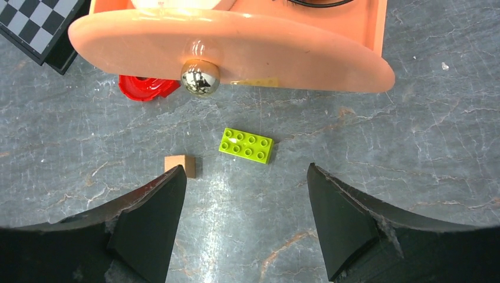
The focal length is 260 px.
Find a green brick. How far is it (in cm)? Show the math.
Pixel: (247, 145)
Edges: (221, 139), (270, 151)
Size in pixels = √((270 - 221)² + (151 - 139)²) = 50 px
Physical size ≈ 6.6 cm
Distance from the camera = focal length · physical size / size in pixels = 260 · 6.6 / 50 = 34.3 cm
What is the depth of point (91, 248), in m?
0.061
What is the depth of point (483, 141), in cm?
27.5
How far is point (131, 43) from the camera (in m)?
0.133
